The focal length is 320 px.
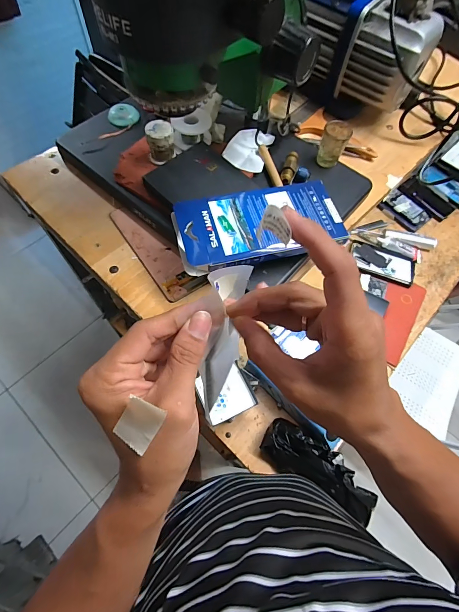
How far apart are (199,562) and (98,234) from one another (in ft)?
1.193

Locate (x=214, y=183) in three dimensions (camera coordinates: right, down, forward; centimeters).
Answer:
(-1.8, -15.1, 39.1)

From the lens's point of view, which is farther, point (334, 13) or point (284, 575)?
point (334, 13)

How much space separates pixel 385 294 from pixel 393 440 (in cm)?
68.2

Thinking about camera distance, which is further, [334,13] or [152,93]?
[334,13]

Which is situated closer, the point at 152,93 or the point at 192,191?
the point at 152,93

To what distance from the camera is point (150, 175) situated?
15.05 inches

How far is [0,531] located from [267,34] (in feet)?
5.013

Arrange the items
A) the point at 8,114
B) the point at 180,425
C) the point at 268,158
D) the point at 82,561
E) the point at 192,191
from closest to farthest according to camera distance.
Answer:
the point at 180,425 < the point at 82,561 < the point at 192,191 < the point at 268,158 < the point at 8,114

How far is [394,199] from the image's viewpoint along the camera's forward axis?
3.097ft

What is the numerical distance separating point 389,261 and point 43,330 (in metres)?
1.469

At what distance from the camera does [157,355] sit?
8.75 inches

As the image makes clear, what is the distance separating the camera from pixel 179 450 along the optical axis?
0.194 metres

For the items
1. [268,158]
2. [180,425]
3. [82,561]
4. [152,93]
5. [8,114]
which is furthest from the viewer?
[8,114]

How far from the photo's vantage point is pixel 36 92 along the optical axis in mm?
1169

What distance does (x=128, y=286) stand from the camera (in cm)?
36.7

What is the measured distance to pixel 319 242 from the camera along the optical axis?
0.170 m

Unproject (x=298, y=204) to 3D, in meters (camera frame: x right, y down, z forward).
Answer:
(0.080, -0.117, 0.364)

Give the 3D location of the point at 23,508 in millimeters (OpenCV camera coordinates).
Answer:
(-756, 746, 1163)

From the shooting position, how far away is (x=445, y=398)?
101.8 cm

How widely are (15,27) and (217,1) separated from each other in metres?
1.262

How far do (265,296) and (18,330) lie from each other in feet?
5.159

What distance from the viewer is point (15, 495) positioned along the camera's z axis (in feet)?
3.931
